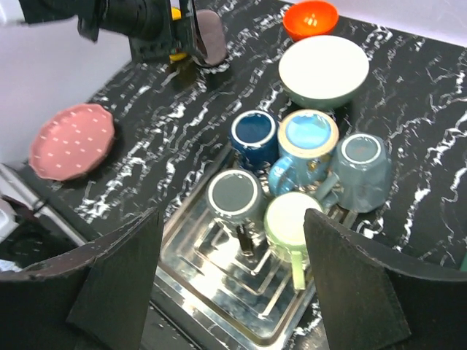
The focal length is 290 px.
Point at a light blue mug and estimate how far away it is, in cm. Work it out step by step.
Position in the image: (309, 133)
Endpoints: (279, 149), (329, 160)
Size in pixels = √((329 - 279)² + (160 - 149)²) = 51 px
Actual size ≈ 7.2 cm
Depth = focal length × actual size / size in pixels = 290 × 7.2 / 51 = 40.9 cm
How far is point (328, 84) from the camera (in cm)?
49.4
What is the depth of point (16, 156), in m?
0.664
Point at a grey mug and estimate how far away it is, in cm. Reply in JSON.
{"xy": [357, 184], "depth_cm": 37.7}
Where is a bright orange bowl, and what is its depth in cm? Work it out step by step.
Position in the image: (309, 18)
Endpoints: (283, 25), (337, 12)
Size in pixels = √((337 - 283)² + (25 - 12)²) = 56 px
Actual size ≈ 11.2 cm
Depth = focal length × actual size / size in pixels = 290 × 11.2 / 56 = 58.0 cm
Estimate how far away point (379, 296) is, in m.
0.071
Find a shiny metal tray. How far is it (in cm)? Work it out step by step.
Position in the image: (244, 295)
Endpoints: (179, 208), (306, 305)
Size in pixels = √((306 - 179)² + (305 - 208)²) = 160 px
Actual size ≈ 25.9 cm
Depth = focal length × actual size / size in pixels = 290 × 25.9 / 160 = 46.9 cm
